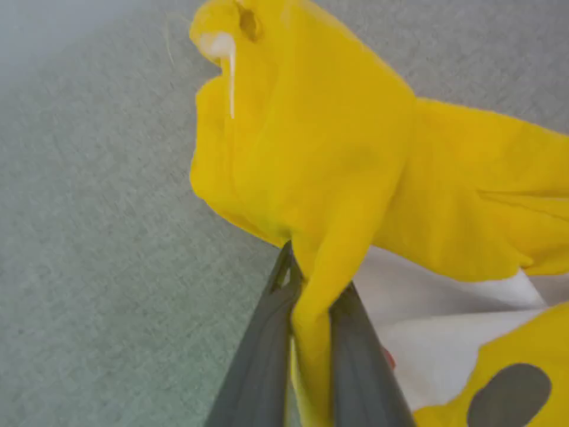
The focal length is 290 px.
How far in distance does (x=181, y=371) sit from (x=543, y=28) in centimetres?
21.2

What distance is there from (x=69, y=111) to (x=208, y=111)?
5.7 cm

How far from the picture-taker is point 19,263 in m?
0.108

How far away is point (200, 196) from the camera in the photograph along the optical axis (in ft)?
0.351

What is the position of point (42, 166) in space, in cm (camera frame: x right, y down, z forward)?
(-9.0, -1.7, 11.7)

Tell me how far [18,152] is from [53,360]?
0.078 m

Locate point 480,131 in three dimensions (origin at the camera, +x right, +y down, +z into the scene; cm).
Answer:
(7.7, -3.3, 10.6)

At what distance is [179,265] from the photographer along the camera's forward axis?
10.4 centimetres

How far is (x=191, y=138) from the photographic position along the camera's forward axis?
116 mm

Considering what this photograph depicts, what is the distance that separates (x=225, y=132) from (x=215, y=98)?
0.045ft

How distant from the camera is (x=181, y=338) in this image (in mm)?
98

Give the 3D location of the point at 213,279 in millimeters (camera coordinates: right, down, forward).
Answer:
(-24, 23, 102)

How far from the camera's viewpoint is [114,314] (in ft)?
0.332

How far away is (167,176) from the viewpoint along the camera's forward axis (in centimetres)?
11.2

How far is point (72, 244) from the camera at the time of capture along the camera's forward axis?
0.354 ft

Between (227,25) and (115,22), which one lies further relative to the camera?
(115,22)

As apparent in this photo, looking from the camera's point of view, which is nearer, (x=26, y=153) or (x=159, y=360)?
(x=159, y=360)

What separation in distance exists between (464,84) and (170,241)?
13.4cm

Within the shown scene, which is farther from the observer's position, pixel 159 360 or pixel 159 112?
pixel 159 112

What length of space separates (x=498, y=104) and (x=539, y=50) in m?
0.040

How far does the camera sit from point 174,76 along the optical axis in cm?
12.3
